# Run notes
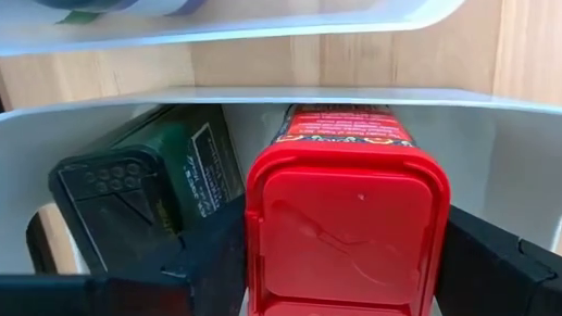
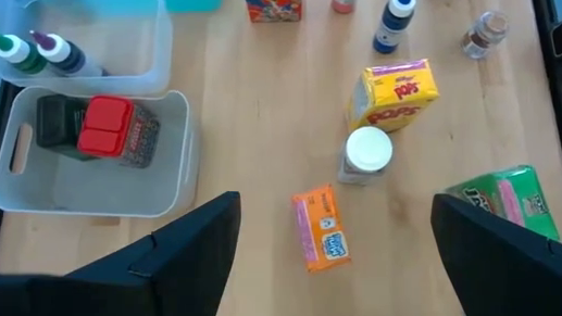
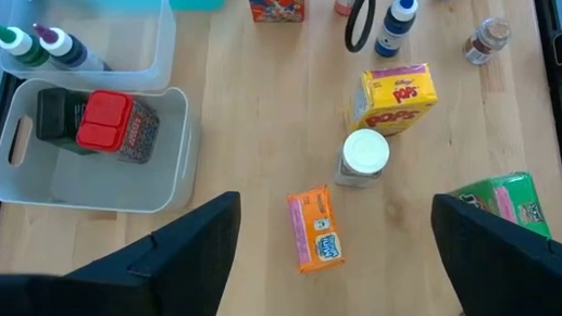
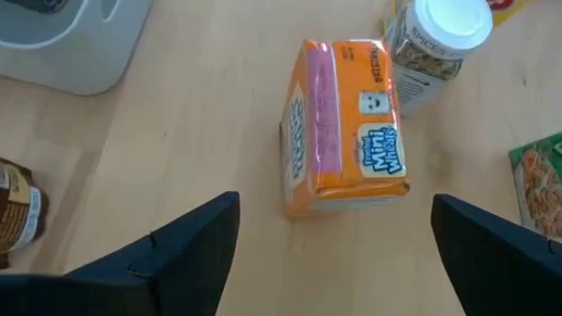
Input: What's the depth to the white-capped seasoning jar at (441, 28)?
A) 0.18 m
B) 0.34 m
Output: A)
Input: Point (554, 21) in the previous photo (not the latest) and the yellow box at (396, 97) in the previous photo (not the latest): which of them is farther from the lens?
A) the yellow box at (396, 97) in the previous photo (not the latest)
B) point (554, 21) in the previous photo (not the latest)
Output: B)
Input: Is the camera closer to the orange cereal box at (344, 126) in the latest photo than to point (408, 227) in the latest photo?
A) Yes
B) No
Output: A)
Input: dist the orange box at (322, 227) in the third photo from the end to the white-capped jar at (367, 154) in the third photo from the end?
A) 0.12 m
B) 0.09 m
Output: B)
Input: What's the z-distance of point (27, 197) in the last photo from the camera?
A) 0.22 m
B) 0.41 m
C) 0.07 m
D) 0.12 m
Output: A)
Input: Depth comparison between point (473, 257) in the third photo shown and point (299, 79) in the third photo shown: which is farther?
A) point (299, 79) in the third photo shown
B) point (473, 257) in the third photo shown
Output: A)
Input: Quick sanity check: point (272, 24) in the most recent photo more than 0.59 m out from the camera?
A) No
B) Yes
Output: A)
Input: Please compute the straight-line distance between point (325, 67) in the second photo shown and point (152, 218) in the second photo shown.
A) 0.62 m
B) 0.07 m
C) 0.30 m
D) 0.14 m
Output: C)
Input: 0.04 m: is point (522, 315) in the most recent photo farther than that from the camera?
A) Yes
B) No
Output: A)
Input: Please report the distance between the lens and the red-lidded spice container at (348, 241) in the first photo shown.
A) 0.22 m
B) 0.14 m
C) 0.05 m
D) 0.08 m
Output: D)
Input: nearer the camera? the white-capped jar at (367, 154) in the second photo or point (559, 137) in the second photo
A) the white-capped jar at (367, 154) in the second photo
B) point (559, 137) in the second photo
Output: A)
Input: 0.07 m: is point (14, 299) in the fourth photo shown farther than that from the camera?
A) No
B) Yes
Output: A)
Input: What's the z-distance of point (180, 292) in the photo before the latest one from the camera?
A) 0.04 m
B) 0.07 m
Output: B)
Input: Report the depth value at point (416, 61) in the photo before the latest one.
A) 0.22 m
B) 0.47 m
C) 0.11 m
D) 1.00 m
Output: B)
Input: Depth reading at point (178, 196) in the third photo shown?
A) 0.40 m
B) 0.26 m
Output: A)
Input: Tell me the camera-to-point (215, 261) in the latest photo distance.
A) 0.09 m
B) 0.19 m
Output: A)
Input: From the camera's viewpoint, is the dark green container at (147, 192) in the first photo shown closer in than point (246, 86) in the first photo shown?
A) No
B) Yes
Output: B)
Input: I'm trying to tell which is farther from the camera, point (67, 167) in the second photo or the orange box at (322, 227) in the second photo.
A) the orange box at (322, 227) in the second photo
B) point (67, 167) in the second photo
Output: B)
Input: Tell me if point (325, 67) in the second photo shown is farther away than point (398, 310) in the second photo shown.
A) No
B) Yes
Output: B)
